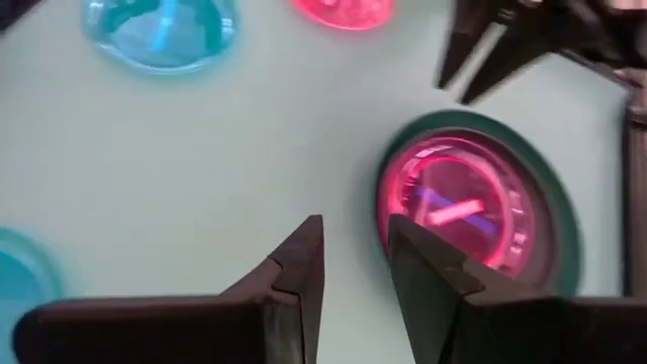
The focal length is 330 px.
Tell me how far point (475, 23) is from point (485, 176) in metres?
0.205

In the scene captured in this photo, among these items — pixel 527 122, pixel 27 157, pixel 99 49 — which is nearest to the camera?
pixel 27 157

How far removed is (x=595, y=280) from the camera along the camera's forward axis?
1.293 feet

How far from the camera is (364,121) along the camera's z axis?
0.391 m

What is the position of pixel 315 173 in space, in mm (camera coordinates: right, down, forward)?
(-5, -10, 354)

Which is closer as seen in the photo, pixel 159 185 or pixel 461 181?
pixel 159 185

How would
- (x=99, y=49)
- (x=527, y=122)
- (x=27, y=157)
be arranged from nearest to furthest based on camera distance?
(x=27, y=157) < (x=99, y=49) < (x=527, y=122)

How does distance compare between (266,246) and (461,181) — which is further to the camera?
(461,181)

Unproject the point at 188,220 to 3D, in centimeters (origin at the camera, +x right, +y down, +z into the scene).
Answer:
(-12.4, 3.5, 30.8)

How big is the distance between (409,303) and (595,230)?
0.472 meters

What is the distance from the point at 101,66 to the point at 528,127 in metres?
0.529

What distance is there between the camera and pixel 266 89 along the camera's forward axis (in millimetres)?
375

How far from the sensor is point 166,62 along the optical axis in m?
0.352

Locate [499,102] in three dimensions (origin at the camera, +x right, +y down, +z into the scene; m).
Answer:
(0.249, -0.112, 0.454)

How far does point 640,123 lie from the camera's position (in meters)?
0.487

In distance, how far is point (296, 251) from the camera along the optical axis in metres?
0.079

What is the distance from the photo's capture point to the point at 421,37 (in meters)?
0.463

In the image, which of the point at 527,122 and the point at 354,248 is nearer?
the point at 354,248

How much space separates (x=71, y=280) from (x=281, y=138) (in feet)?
0.746

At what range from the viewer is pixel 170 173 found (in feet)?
1.047

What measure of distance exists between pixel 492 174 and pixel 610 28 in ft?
0.636

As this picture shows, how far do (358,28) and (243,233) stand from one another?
30.7cm

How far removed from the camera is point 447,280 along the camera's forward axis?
0.212 feet
